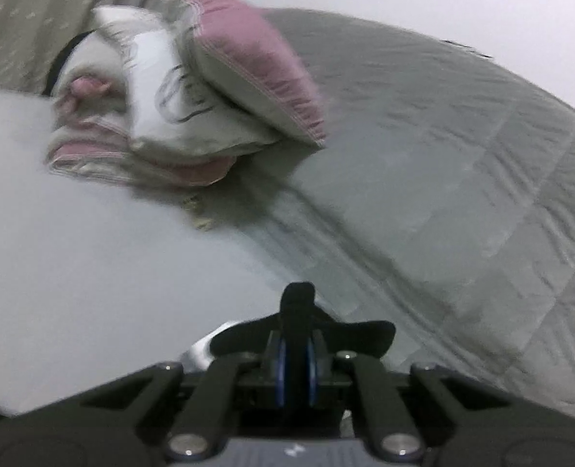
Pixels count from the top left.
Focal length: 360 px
**Question:** Pick the farther one: the surface at <277, 293> or the surface at <532, 377>.
**Answer:** the surface at <277, 293>

**Question:** Compare the depth of the surface at <360, 11> and the surface at <181, 26>; which is closer to the camera?
**Answer:** the surface at <181, 26>

**Question:** What's the length of the vector from the surface at <108, 198> to the surface at <481, 281>? Roughly is fine.
**Answer:** 733 mm

**Question:** how much deeper in the frame is the surface at <108, 198> than the surface at <481, 281>
Roughly is fine.
**Answer:** 149 mm

**Question:** depth of the surface at <205, 245>
Roughly is fine.
**Answer:** 722 mm

